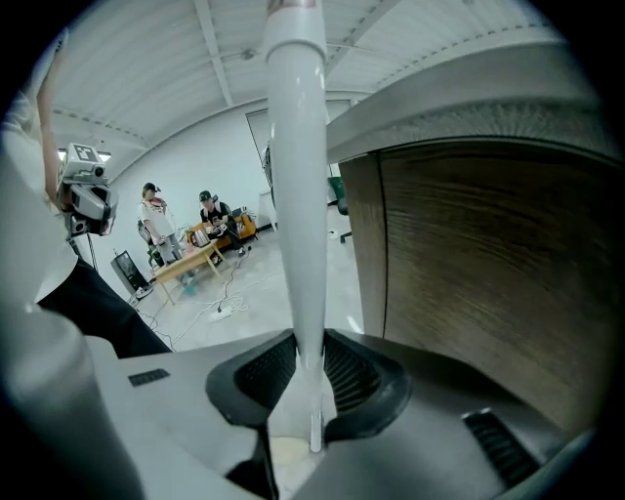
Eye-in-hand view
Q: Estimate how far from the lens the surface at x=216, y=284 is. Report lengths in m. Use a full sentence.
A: The photo places the surface at x=216, y=284 at a depth of 1.57 m.
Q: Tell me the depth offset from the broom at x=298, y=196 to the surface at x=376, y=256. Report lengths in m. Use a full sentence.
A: The surface at x=376, y=256 is farther from the camera than the broom at x=298, y=196 by 0.08 m.
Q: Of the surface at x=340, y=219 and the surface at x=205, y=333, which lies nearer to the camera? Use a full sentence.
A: Measured from the camera, the closer of the surface at x=340, y=219 and the surface at x=205, y=333 is the surface at x=205, y=333.
